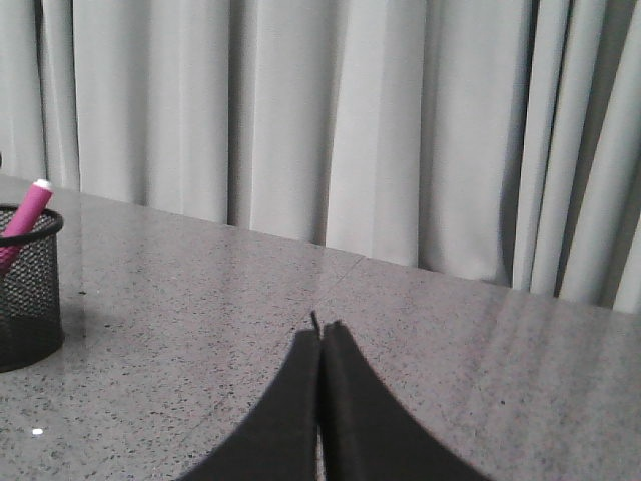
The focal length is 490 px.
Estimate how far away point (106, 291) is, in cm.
47.5
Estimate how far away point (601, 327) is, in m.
0.50
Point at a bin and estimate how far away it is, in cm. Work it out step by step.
Pixel: (35, 307)
Endpoints: (32, 229), (32, 363)
Span in the image = 363 − 229 = 134 px
Physical span ≈ 9.9 cm
Depth = focal length × physical span / span in the image = 490 × 9.9 / 134 = 36.2 cm
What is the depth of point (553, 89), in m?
0.54
